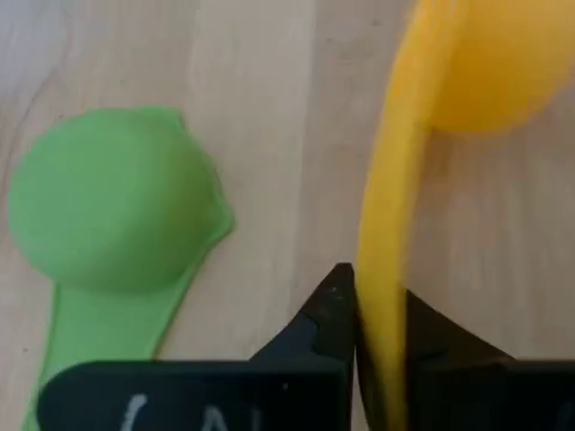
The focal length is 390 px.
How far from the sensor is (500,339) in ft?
0.34

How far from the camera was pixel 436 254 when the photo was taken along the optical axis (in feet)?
0.37

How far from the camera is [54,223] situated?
0.357 ft

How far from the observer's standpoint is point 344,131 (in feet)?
0.43

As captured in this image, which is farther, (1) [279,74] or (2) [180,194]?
(1) [279,74]

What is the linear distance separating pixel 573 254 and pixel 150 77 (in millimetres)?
156

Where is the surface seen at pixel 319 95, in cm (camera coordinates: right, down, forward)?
(1.1, -4.2, 13.5)

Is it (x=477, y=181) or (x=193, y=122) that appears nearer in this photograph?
(x=477, y=181)

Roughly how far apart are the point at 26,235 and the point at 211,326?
0.06 metres

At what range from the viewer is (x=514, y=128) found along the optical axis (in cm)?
11.8

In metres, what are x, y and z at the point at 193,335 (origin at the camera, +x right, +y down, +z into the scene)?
(-0.029, 0.038, 0.125)

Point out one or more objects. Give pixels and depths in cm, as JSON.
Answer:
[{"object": "yellow measuring cup", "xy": [490, 54], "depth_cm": 9.2}, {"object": "green cup", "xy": [114, 198], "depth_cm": 10.7}]

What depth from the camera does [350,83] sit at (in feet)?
0.44

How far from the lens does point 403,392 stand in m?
0.06

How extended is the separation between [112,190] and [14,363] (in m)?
0.08

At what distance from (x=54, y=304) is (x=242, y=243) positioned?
0.07 m

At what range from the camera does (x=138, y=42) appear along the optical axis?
15.7 cm

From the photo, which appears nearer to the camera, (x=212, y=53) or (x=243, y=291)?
(x=243, y=291)
